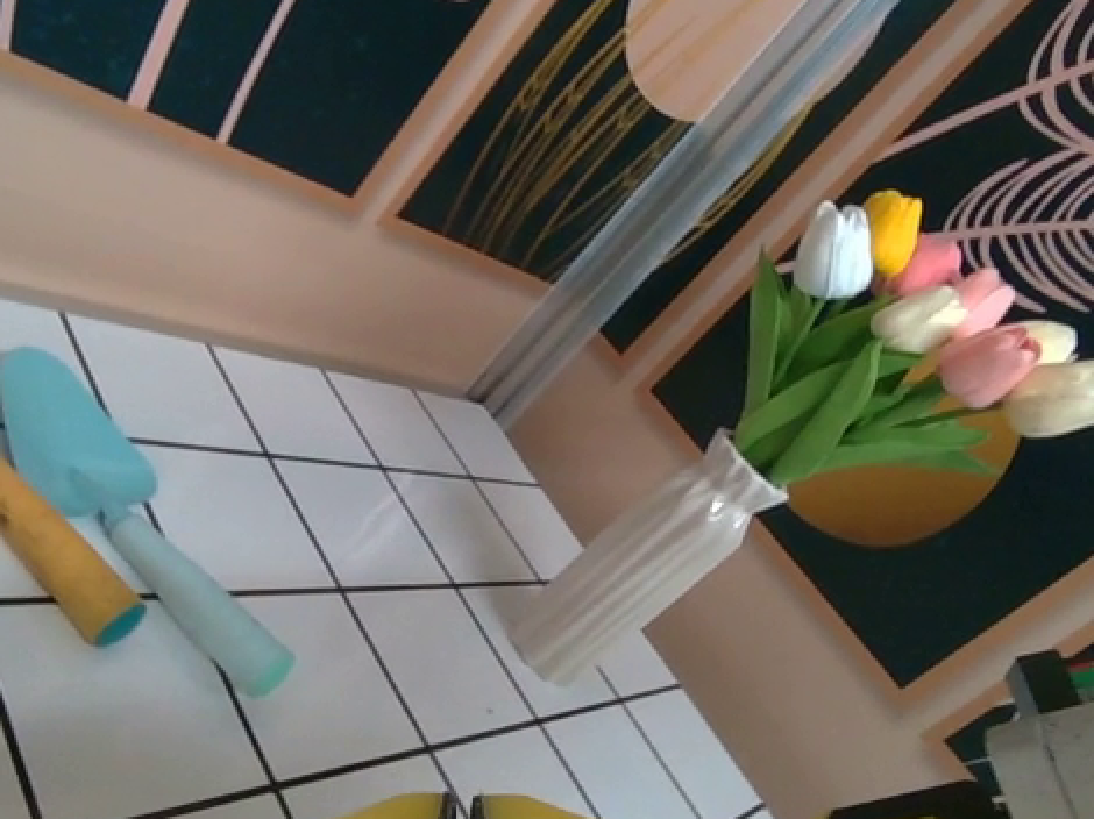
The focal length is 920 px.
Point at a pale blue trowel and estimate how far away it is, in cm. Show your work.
Location: (70, 450)
Opposite edges: (0, 365), (269, 692)
Apparent size = √((269 − 0)² + (692 − 365)²) = 423 px
Physical size ≈ 19.4 cm
Distance from the camera = focal length × physical size / apparent size = 920 × 19.4 / 423 = 42.2 cm
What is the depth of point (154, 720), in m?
0.367
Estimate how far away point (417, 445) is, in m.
0.684
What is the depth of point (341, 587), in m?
0.506
